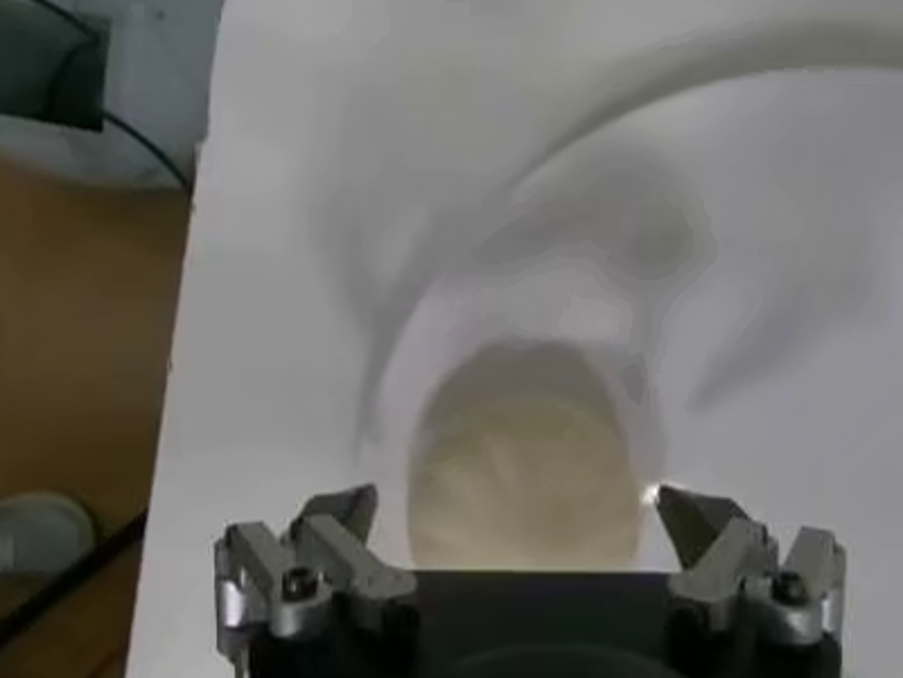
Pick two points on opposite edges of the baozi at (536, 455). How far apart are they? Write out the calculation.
Real size ≈ 7.2 cm
Edges: (414, 455), (628, 455)
Size in pixels = 628 − 414 = 214 px
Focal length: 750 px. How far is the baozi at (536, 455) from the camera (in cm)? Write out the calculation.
Distance from the camera = focal length × real size / size in pixels = 750 × 7.2 / 214 = 25.2 cm
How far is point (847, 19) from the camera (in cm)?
26.2
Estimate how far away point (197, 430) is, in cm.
27.9
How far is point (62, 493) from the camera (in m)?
1.10
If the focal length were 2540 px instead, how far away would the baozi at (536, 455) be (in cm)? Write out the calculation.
Distance from the camera = focal length × real size / size in pixels = 2540 × 7.2 / 214 = 85.5 cm
